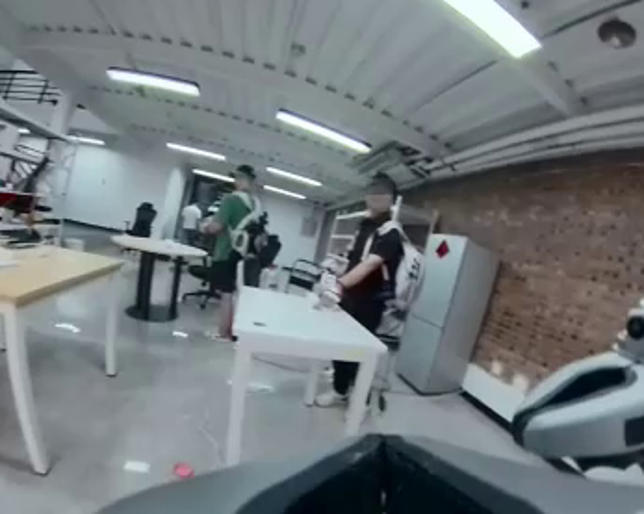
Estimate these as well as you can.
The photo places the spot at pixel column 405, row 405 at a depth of 1.98 m.
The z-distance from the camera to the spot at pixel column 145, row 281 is 2.66 m.
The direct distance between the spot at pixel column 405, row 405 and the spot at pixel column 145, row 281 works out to 2.69 m.
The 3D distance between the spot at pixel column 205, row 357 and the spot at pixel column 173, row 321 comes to 0.83 m.
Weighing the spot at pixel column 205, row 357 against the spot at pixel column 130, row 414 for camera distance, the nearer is the spot at pixel column 130, row 414.
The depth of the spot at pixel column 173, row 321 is 2.76 m.
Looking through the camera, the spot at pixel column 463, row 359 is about 2.29 m away.
